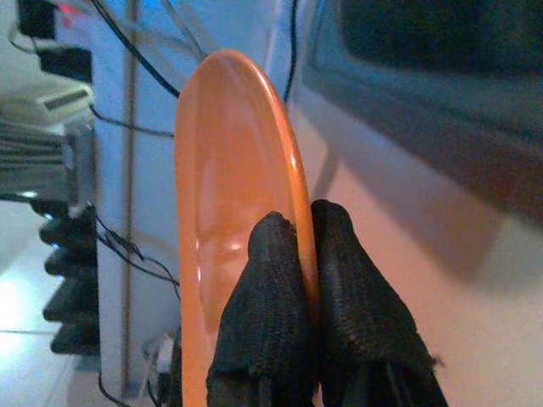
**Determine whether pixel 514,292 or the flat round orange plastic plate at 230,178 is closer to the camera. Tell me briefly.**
Pixel 514,292, by the look of it.

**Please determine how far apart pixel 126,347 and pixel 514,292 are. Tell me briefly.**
That's roughly 26.0 in.

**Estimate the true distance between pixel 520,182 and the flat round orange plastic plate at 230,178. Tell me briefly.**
approx 5.2 in

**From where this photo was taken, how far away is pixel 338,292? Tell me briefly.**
Looks like 2.5 in.

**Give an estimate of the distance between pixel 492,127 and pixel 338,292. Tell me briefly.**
The distance is about 3.3 in.

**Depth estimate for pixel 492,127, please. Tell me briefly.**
4.3 in from the camera.

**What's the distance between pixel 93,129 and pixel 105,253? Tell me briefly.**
It comes to 7.0 in.

